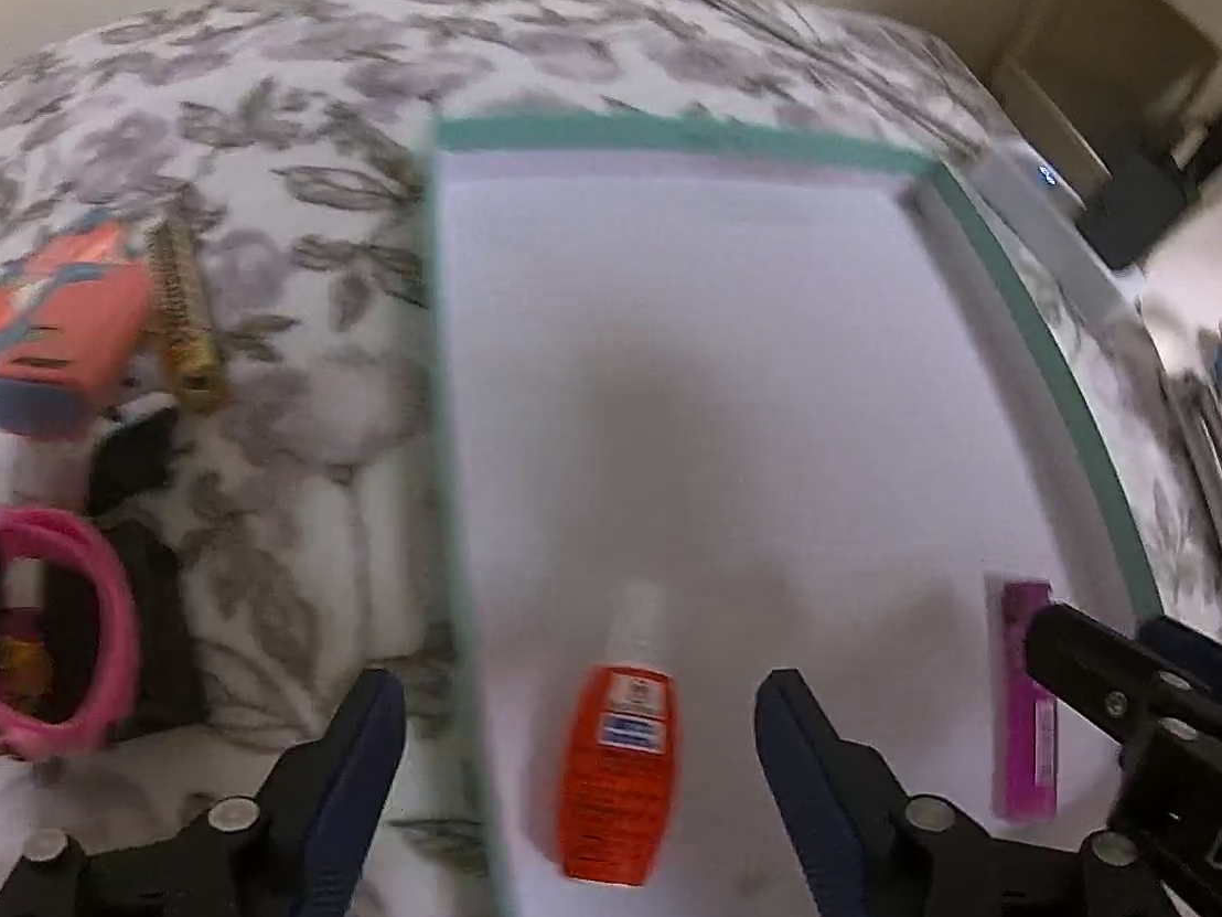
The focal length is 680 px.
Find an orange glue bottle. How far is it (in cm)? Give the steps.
Pixel: (617, 764)
Edges: (571, 725), (678, 741)
Size in the image = √((678 − 571)² + (741 − 725)²) = 108 px
True size ≈ 2.5 cm
Depth = focal length × true size ÷ size in the image = 680 × 2.5 ÷ 108 = 15.7 cm
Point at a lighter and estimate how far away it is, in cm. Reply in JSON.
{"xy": [1026, 710], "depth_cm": 17.2}
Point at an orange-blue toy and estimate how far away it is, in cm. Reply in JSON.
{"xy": [61, 333], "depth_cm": 13.8}
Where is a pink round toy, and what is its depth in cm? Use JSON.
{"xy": [36, 632], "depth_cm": 12.9}
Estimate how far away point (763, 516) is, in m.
0.198
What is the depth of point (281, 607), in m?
0.173
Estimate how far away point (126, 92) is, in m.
0.266
